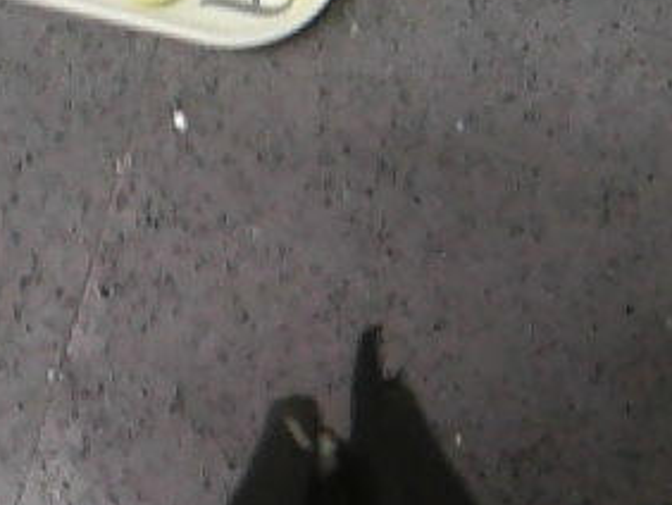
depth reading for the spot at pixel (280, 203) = 0.339m
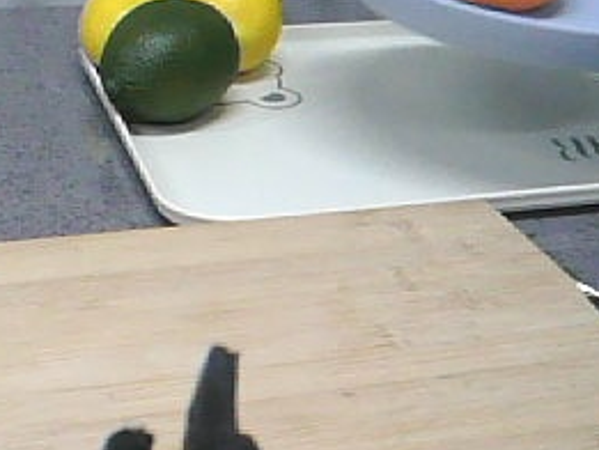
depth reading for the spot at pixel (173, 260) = 0.466m
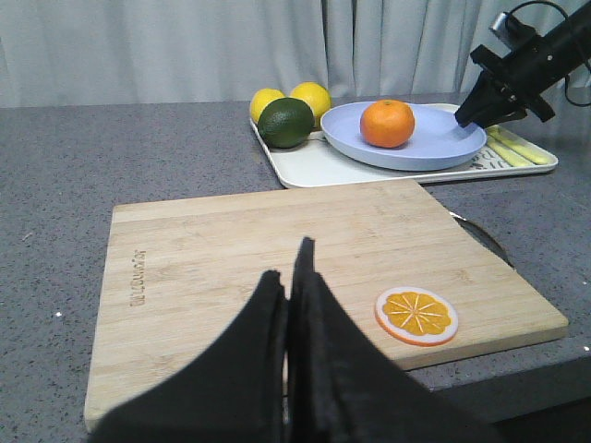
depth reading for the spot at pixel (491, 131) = 0.701m
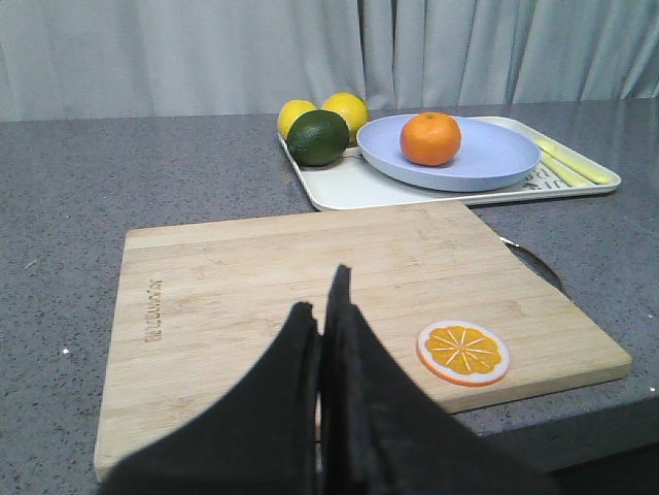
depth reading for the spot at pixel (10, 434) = 0.284m
